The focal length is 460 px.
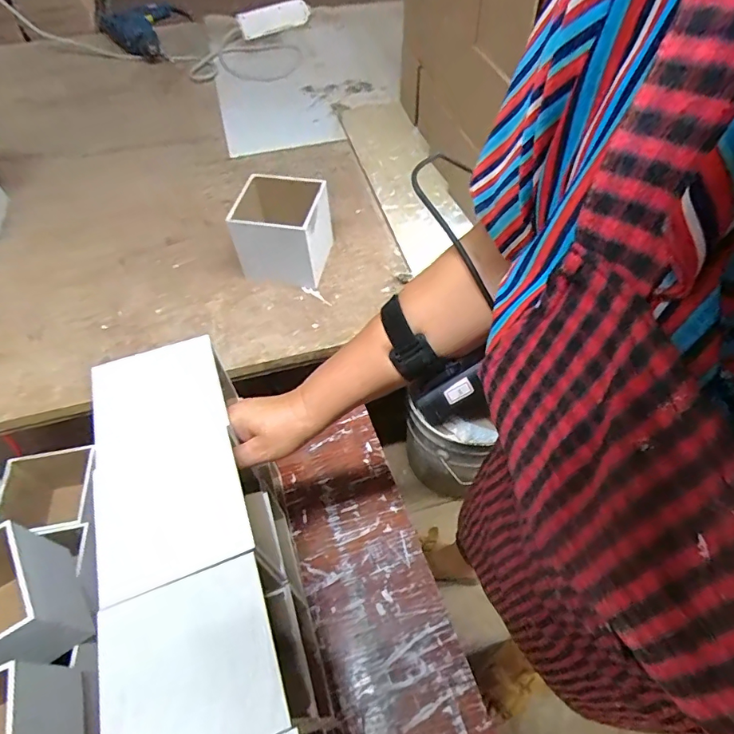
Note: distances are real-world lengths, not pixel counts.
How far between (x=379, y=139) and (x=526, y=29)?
0.361 m

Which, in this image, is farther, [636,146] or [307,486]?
[307,486]

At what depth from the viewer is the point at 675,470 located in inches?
6.21

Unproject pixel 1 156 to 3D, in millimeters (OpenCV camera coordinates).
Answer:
(-676, -388, 910)

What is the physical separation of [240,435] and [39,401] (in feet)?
1.175

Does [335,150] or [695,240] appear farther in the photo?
[335,150]

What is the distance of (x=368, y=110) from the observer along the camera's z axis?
103.2 centimetres

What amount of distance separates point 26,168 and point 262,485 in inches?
34.48

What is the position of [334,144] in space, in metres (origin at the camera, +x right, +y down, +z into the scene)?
(-0.061, -0.439, 0.941)

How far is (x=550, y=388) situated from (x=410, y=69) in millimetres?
879

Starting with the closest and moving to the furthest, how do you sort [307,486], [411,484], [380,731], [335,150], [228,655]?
[228,655]
[380,731]
[307,486]
[335,150]
[411,484]

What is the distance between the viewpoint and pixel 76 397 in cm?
61.1

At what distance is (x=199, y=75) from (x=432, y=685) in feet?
4.316

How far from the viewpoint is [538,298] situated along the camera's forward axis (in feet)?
0.700

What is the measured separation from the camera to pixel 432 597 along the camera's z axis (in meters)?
0.609

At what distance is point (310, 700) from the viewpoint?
1.212 feet

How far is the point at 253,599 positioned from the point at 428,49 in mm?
898

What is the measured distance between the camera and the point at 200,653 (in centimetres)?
29.7

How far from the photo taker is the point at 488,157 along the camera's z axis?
0.298 m

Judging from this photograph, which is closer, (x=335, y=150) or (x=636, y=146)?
(x=636, y=146)

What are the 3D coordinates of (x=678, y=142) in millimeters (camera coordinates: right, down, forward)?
(101, -73, 148)

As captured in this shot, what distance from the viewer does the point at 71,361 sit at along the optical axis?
0.643 m

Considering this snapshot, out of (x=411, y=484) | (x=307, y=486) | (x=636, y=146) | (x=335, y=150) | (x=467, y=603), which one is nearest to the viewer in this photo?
(x=636, y=146)
